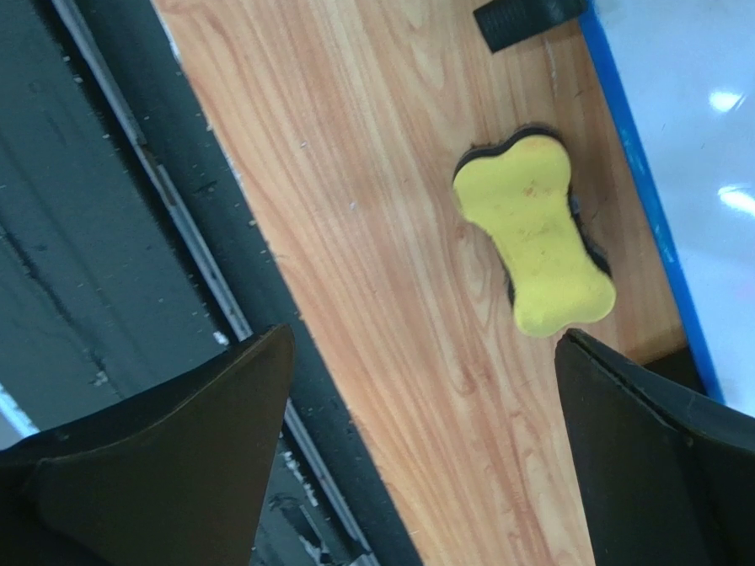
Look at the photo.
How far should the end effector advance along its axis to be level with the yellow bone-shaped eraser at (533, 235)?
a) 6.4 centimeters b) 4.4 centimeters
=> b
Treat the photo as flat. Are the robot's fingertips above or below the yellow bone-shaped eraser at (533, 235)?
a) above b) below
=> b
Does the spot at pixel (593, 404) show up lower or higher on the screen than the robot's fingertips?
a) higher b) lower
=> b
